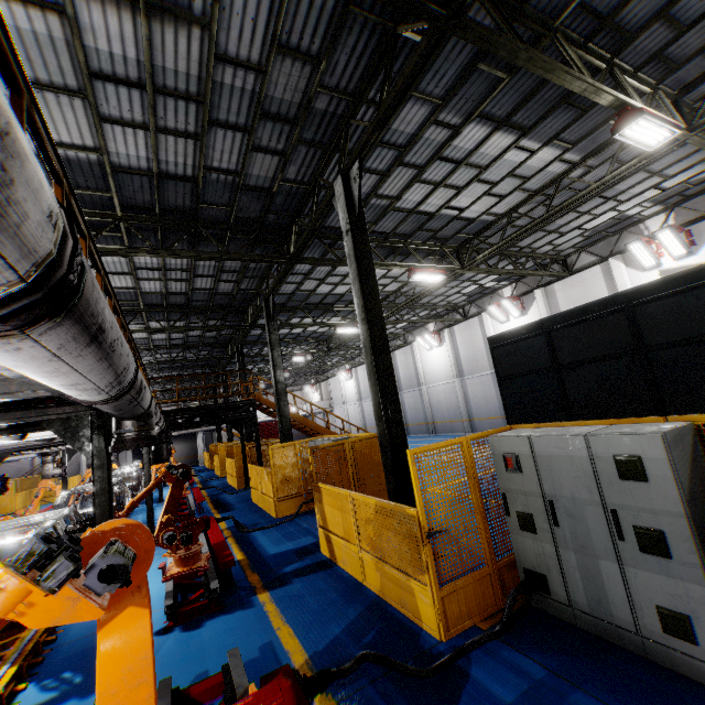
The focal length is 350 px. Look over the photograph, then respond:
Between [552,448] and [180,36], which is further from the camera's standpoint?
[180,36]

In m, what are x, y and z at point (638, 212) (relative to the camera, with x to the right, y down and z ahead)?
(12.14, -5.96, 14.97)

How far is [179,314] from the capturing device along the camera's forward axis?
17.9 meters

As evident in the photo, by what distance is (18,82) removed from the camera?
2.43 meters

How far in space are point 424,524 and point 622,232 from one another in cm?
1838

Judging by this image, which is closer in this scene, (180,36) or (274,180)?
(180,36)

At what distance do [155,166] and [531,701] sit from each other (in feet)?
35.7

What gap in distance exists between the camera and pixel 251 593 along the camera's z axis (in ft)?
20.7

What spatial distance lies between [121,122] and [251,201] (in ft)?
11.6

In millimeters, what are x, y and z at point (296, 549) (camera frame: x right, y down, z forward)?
(-1288, 4554, 8164)

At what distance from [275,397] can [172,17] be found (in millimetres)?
10895

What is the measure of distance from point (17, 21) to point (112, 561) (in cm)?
769

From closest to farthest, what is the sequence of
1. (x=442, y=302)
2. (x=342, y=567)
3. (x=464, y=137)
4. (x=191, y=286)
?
(x=342, y=567), (x=464, y=137), (x=191, y=286), (x=442, y=302)

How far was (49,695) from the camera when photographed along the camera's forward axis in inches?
175

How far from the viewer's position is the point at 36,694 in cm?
451

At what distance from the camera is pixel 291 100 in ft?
23.4

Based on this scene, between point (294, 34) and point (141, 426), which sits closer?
point (141, 426)

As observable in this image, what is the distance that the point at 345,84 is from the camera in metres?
6.97

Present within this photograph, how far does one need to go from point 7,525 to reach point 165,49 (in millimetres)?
9140

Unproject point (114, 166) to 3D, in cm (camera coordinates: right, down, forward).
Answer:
(-543, -422, 802)

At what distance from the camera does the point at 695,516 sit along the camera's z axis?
3.16 m

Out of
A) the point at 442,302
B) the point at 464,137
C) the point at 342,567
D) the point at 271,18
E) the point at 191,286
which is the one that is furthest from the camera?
the point at 442,302

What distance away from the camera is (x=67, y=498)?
42.0 ft
